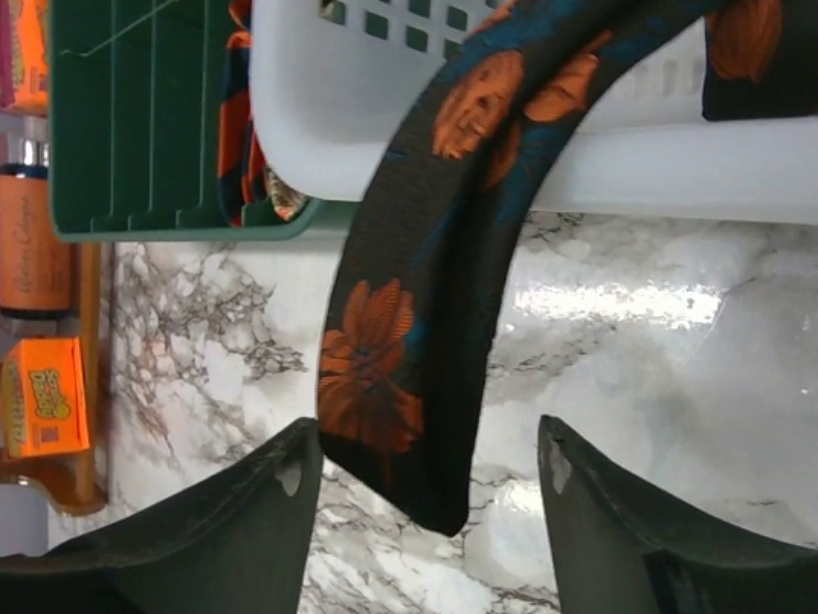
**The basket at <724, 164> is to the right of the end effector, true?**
yes

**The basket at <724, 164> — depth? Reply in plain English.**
The camera is separated from the basket at <724, 164> by 8.5 cm.

